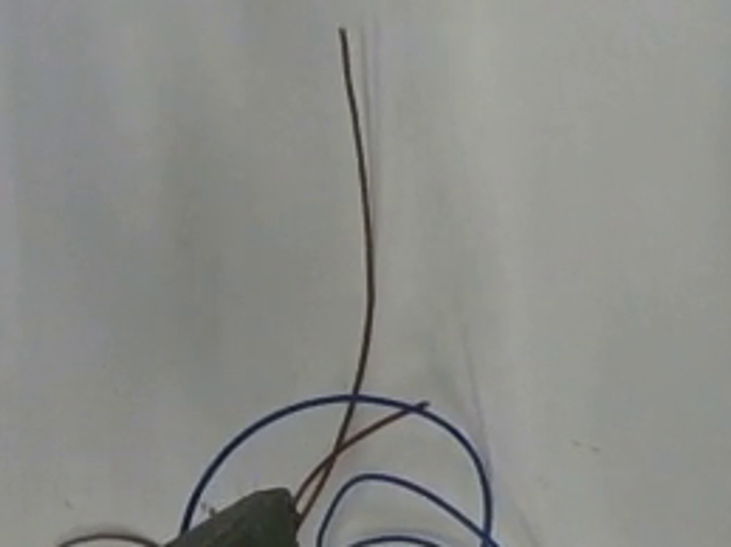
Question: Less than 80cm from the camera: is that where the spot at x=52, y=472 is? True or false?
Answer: true

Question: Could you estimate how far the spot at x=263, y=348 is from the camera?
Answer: 35.8cm or so.

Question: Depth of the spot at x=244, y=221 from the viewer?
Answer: I'd estimate 36.8cm.

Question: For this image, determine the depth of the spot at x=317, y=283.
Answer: The depth is 34.6cm.

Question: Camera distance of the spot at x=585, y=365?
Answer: Roughly 28.6cm from the viewpoint.

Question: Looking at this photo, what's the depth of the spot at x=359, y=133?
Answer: Approximately 33.9cm.

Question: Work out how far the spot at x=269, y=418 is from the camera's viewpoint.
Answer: About 35.5cm.

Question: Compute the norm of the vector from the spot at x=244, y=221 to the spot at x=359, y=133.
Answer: Around 5.3cm, point to point.

